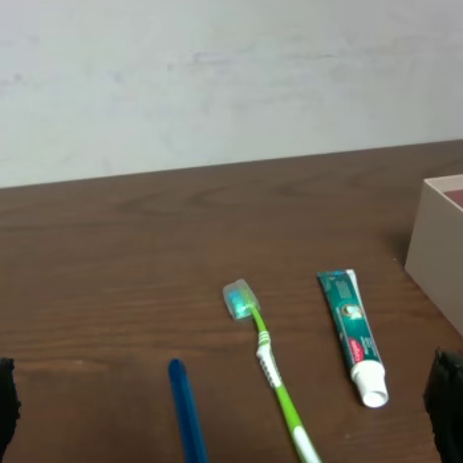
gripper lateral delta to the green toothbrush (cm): right: 2.3
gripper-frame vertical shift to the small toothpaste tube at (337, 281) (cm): down: 13.3
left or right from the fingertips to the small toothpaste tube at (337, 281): right
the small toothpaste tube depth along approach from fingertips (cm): 23.8
